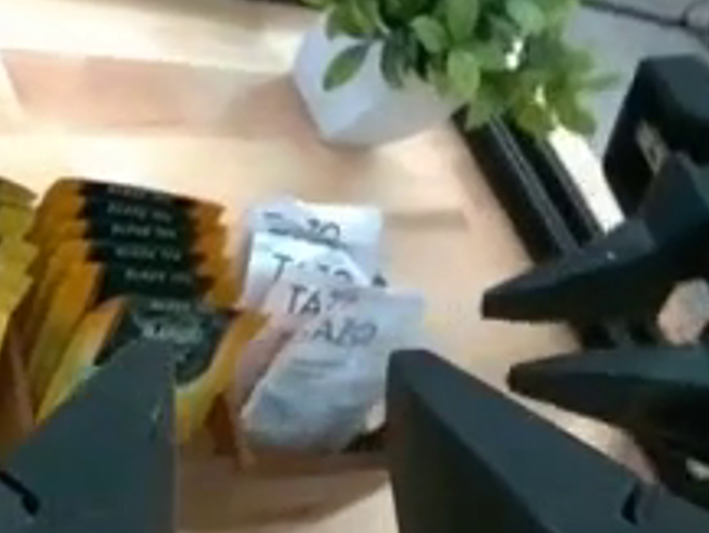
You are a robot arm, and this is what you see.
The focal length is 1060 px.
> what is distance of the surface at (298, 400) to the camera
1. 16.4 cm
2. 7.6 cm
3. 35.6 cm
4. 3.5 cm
3
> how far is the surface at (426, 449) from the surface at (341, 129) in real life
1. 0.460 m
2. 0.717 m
1
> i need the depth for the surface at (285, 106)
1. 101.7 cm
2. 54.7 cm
2
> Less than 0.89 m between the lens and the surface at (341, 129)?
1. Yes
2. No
1
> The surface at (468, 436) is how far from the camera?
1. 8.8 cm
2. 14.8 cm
1
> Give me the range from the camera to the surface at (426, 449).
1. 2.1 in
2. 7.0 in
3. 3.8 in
3
